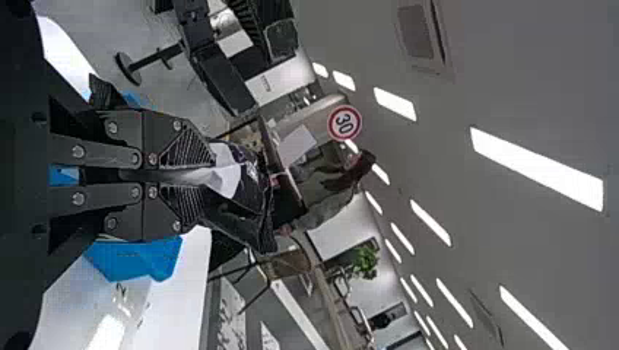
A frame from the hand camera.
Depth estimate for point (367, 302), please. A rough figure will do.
8.10 m
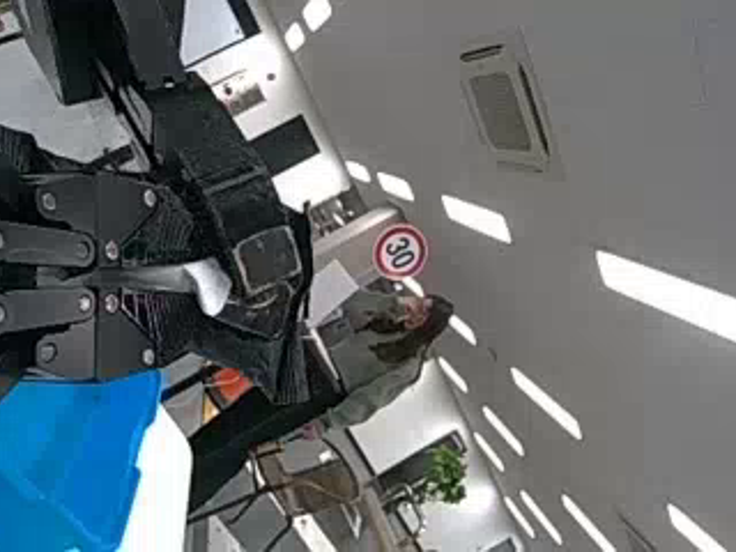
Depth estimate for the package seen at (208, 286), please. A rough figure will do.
0.17 m
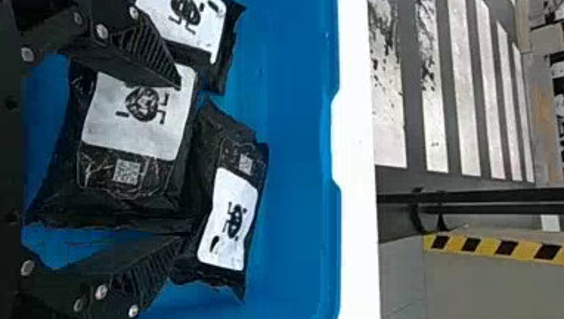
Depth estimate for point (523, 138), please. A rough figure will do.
4.60 m
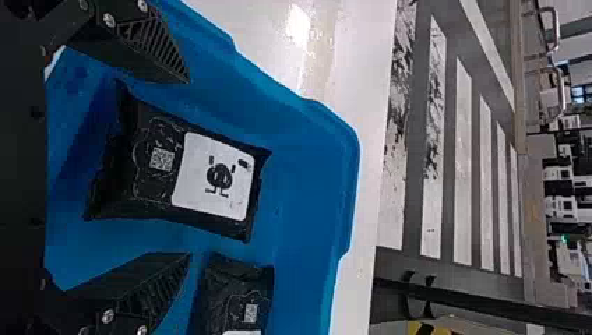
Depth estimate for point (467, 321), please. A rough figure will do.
2.31 m
